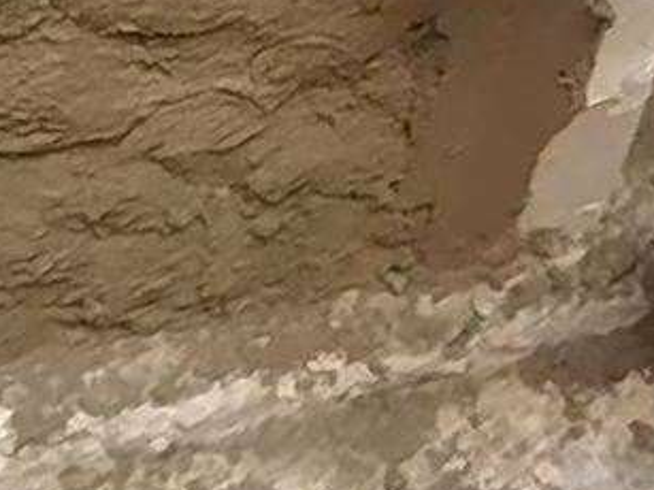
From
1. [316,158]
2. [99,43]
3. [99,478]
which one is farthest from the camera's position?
[99,478]

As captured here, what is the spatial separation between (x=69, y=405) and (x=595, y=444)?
0.42 meters

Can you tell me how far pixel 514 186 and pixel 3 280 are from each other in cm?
38.2

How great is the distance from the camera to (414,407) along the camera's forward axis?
97.6 centimetres

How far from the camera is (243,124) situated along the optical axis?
75.9 centimetres

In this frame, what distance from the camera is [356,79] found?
2.493ft

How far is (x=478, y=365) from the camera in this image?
989 mm

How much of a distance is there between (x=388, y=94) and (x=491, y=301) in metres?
0.25

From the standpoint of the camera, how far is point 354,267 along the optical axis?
3.021 ft

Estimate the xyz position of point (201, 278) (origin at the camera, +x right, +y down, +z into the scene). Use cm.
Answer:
(-9.2, 2.4, 87.6)

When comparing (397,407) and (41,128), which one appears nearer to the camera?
(41,128)

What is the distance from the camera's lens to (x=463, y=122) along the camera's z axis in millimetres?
825

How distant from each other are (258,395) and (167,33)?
1.105ft

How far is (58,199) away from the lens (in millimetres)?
768

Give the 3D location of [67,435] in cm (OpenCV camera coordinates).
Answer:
(-18.9, 13.8, 88.1)

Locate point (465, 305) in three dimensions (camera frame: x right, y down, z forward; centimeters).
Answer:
(11.1, 4.8, 95.8)

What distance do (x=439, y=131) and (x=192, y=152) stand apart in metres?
0.18

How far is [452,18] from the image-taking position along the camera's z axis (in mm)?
741

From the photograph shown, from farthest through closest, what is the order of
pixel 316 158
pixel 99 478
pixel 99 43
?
1. pixel 99 478
2. pixel 316 158
3. pixel 99 43

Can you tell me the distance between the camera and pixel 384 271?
0.94 m

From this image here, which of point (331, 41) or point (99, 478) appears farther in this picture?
point (99, 478)

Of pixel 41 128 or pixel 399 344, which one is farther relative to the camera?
pixel 399 344

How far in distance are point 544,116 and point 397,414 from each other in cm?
27.6
